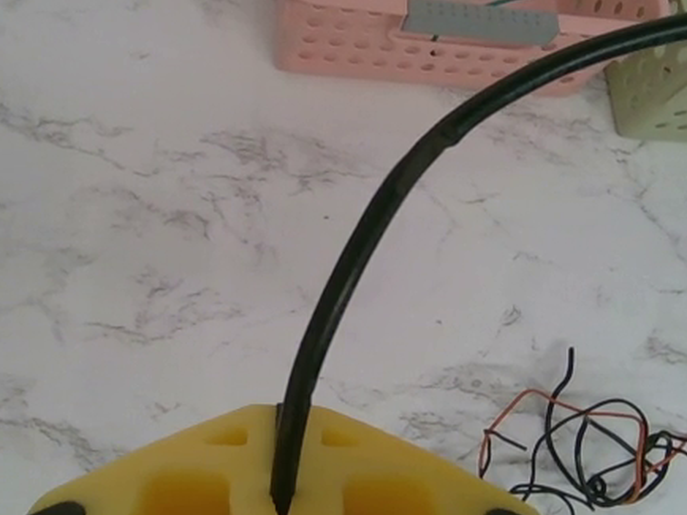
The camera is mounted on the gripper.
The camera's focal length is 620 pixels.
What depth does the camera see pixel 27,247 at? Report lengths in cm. Around 31.4 centimetres.
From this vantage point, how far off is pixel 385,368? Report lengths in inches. The camera is 13.2 inches from pixel 385,368.
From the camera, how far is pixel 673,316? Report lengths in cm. Around 38.2 centimetres.
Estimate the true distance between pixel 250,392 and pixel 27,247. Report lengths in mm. Roughly 142 millimetres.
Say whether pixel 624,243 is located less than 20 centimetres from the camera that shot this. no
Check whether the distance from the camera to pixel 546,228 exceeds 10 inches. yes
